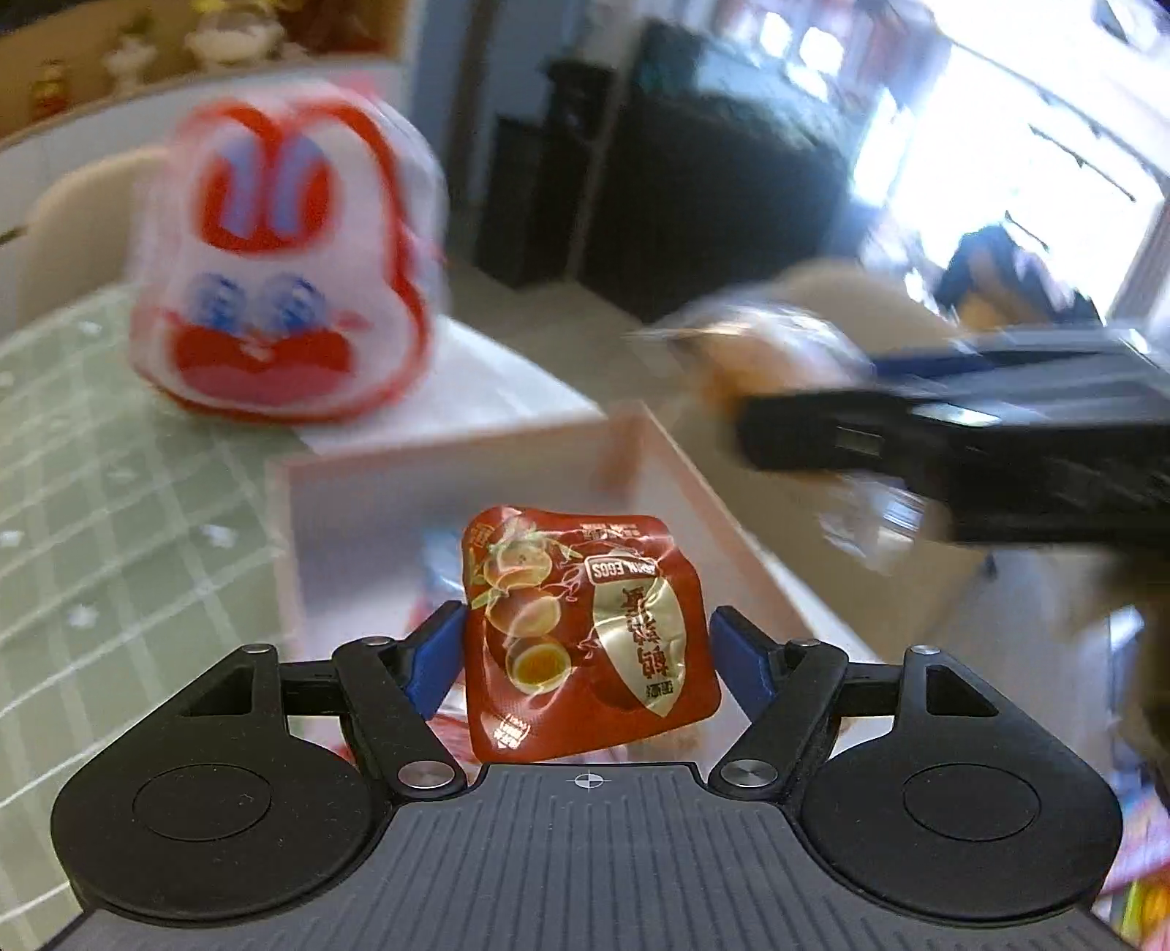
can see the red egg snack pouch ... Yes.
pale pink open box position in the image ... <454, 469>
